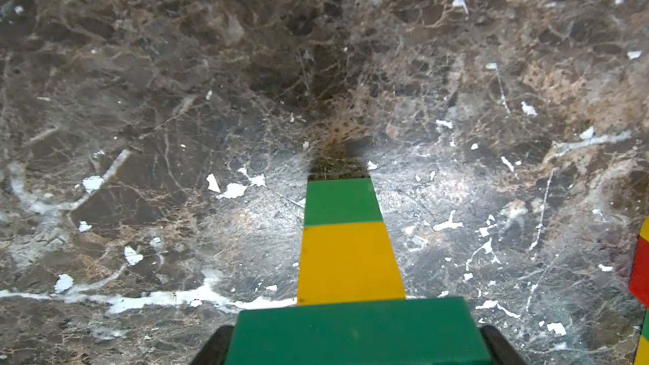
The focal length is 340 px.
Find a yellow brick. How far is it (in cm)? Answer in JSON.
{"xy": [346, 262], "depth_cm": 11.2}
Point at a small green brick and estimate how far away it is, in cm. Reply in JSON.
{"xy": [342, 200], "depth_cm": 14.7}
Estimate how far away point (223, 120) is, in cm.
15.1
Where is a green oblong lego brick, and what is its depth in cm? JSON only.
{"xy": [355, 343], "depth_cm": 8.2}
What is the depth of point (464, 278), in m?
0.19
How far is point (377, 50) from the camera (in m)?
0.15
